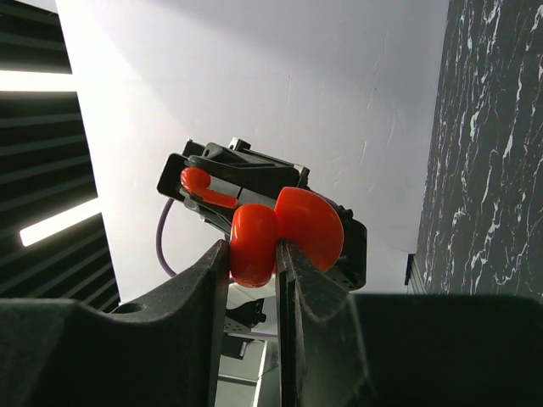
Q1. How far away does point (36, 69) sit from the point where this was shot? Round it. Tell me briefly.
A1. Approximately 211 cm.

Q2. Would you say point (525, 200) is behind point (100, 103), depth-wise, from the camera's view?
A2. No

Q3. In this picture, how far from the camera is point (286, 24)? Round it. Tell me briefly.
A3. Its depth is about 75 cm.

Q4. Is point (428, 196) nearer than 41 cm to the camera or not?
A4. No

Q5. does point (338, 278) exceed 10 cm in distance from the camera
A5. Yes

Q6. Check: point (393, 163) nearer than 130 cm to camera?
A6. Yes

